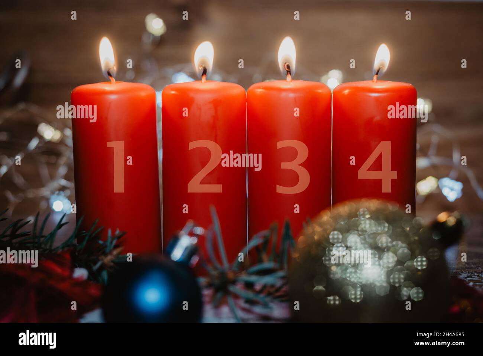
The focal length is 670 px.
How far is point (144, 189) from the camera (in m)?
0.394
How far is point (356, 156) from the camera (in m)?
0.393
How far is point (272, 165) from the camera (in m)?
0.388
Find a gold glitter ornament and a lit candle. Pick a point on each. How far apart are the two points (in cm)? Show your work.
Gold glitter ornament: at (368, 267), depth ≈ 30.7 cm
Lit candle: at (202, 151), depth ≈ 38.4 cm
Difference in the image plane ≈ 9.7 cm
Depth difference = 38.4 - 30.7 = 7.7 cm
Straight-line distance = sqrt(difference in the image plane^2 + depth difference^2) = sqrt(9.7^2 + 7.7^2) = 12.4 cm
